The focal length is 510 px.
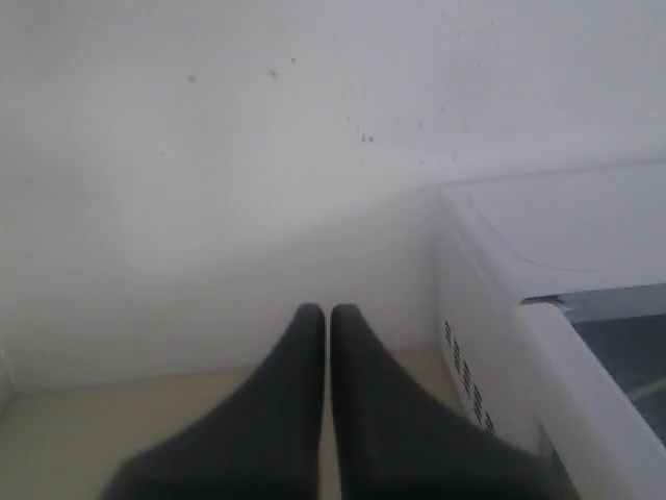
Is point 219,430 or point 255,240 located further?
point 255,240

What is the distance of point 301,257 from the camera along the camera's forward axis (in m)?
0.675

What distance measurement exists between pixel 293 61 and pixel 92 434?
547 mm

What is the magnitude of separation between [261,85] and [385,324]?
14.55 inches

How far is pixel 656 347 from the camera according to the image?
36.9 cm

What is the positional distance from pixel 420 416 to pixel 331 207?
1.895 feet

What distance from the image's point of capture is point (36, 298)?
0.684 m

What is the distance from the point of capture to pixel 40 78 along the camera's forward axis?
1.841 ft

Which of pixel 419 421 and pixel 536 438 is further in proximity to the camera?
pixel 536 438

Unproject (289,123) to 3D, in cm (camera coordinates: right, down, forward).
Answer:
(-4.8, -12.0, 59.4)

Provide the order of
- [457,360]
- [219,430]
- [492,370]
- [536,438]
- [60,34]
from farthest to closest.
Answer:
[457,360] > [60,34] > [492,370] > [536,438] > [219,430]

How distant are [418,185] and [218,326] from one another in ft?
1.112

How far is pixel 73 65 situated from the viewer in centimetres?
55.6

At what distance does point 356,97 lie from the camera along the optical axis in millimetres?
584

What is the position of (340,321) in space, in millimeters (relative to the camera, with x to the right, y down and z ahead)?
(2, 20, 106)

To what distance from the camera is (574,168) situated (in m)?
0.631

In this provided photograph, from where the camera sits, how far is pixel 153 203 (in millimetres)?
631

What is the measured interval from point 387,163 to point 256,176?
0.525ft

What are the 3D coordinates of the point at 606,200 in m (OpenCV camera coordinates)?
(0.272, -0.026, 0.510)

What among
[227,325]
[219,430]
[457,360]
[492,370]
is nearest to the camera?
[219,430]

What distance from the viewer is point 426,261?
68.5cm

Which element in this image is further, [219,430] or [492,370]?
[492,370]

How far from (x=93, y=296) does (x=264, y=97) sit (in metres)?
0.357
